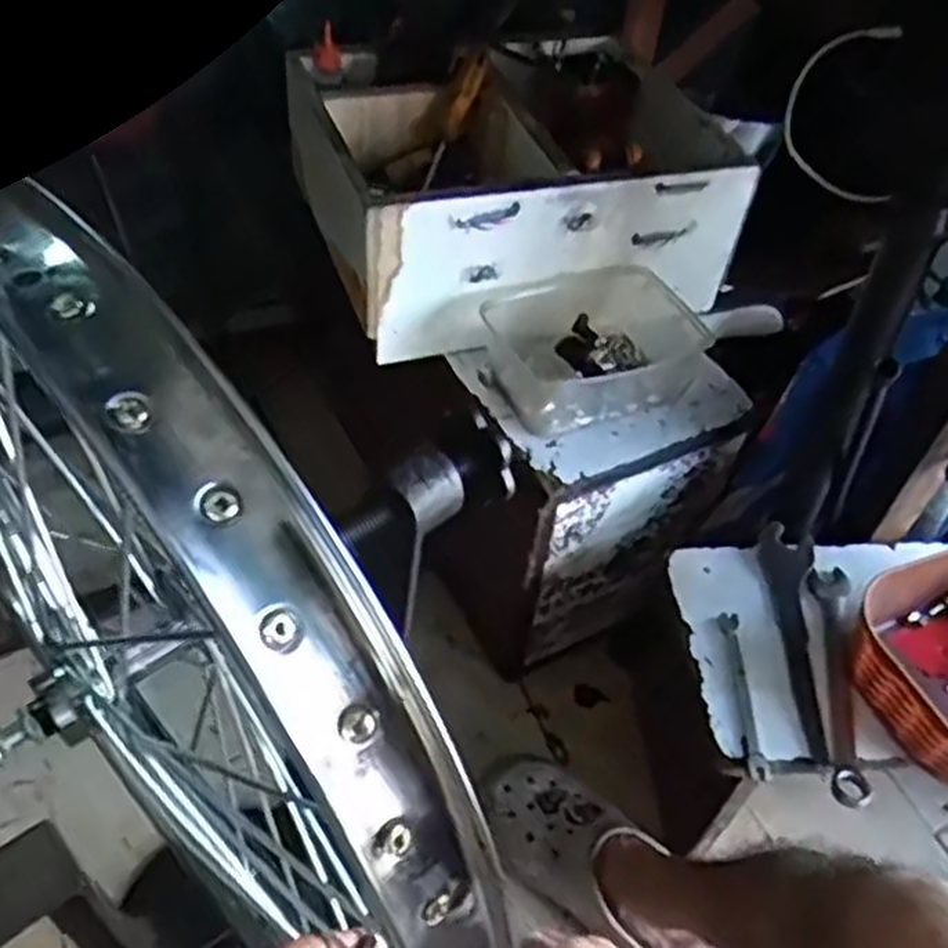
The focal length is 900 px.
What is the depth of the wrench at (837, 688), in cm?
68.5
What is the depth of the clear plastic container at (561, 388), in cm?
79.3
